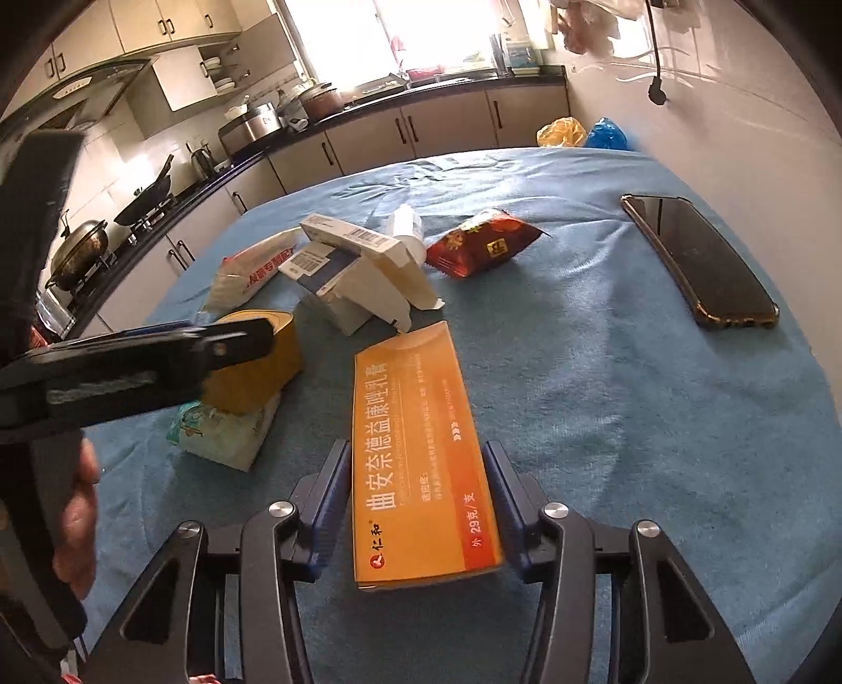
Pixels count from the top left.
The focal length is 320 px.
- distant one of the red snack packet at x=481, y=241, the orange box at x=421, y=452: red snack packet
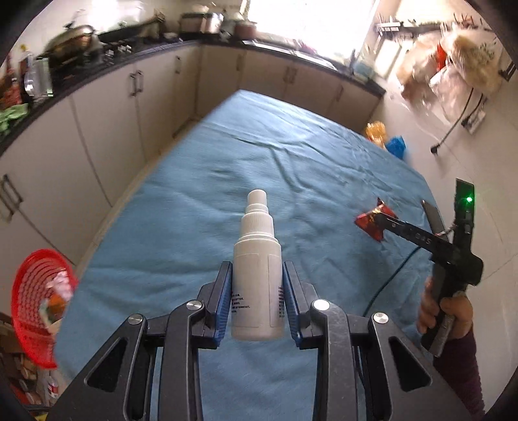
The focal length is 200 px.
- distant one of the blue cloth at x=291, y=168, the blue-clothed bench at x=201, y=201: blue cloth
